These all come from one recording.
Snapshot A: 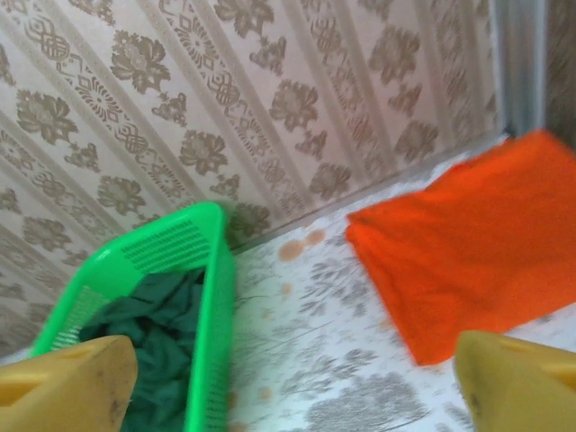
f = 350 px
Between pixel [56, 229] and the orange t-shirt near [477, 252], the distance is 22.7 inches.
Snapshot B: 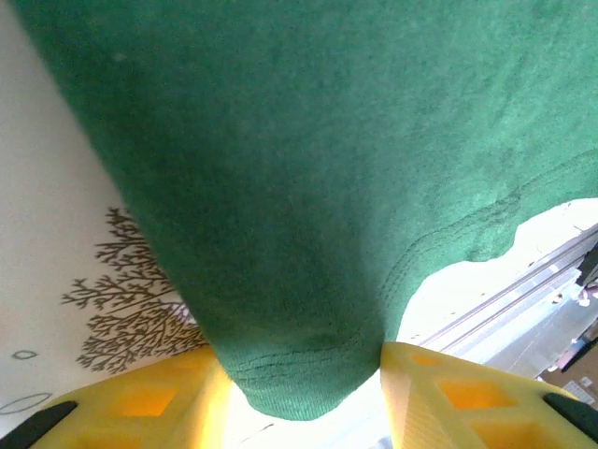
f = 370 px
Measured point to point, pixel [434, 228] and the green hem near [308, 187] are 2.2 inches apart.
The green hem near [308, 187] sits 2.8 inches from the camera.
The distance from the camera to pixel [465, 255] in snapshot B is 5.1 inches.
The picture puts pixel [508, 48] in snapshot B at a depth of 3.3 inches.
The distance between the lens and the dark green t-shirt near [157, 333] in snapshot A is 17.6 inches.
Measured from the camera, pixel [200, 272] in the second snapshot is 2.8 inches away.
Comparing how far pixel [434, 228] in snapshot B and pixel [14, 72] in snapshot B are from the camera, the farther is pixel [434, 228] in snapshot B.
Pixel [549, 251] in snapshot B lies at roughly 8.2 inches from the camera.
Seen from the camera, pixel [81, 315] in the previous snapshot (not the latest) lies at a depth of 19.5 inches.
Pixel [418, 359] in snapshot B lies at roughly 3.1 inches from the camera.
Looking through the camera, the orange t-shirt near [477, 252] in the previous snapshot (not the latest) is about 14.1 inches away.
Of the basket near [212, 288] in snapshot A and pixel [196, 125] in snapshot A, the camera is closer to the basket near [212, 288] in snapshot A.
